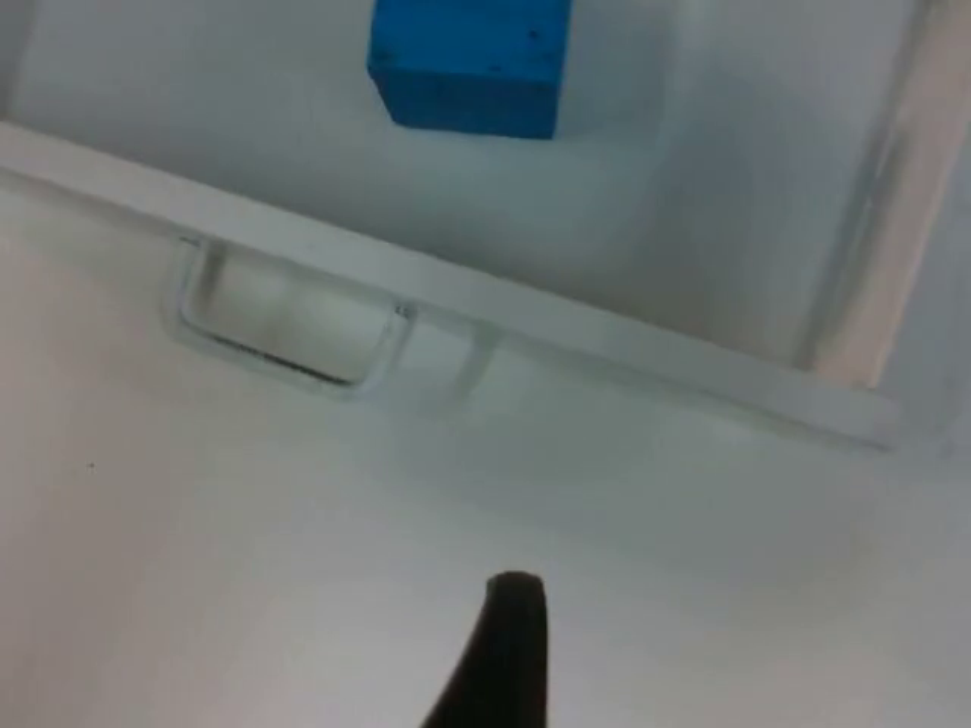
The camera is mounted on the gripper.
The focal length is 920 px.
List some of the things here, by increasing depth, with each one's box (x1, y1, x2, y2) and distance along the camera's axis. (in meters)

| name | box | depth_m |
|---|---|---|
| blue block | [367, 0, 570, 140] | 0.251 |
| white drawer | [0, 0, 971, 446] | 0.300 |

